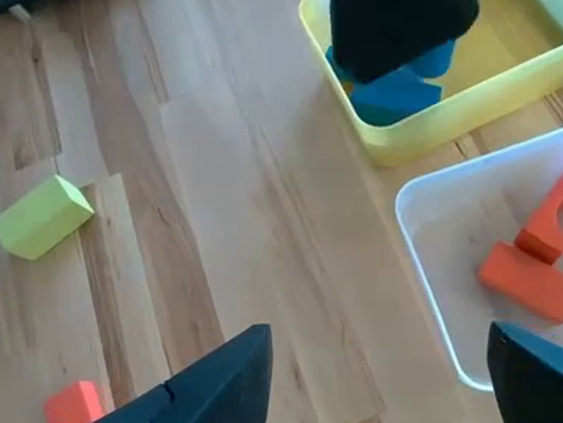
[request] Suppose the blue block @ 394,96 leans over sideways onto the red block @ 73,406. Which side of the blue block @ 394,96 should be propped, right or left, camera's view?
[reply] left
[request] If someone wants the gripper to back off from the red block @ 73,406, which way, left or right, should they move it in the camera's view?
[reply] right
[request] If a text caption were centered exactly between the yellow-green block @ 52,210 and the blue block @ 394,96, on which side of the caption would the yellow-green block @ 52,210 be: left or right?
[reply] left
